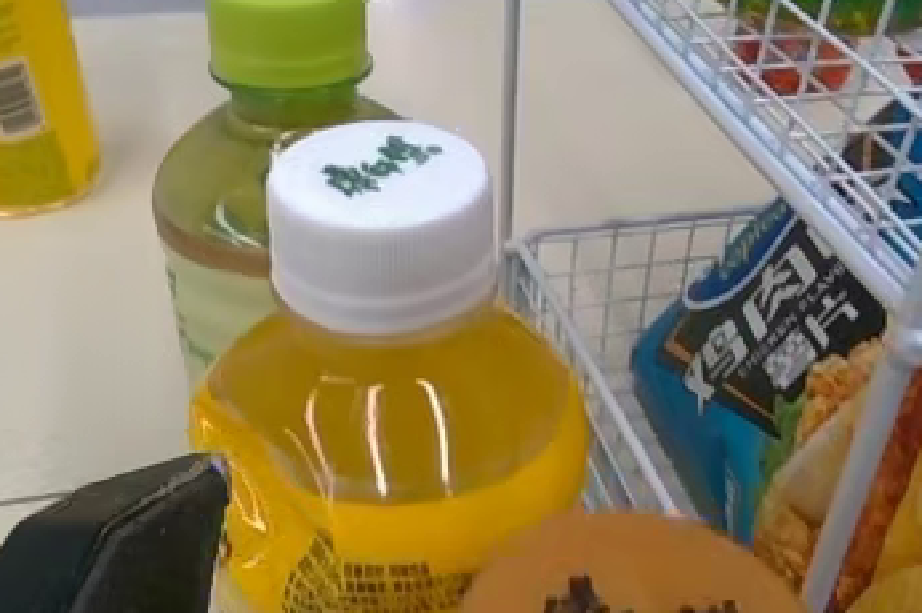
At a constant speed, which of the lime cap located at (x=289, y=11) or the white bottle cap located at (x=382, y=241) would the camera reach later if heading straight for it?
The lime cap
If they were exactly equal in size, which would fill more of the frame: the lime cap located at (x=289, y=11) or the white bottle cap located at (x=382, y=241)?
The white bottle cap
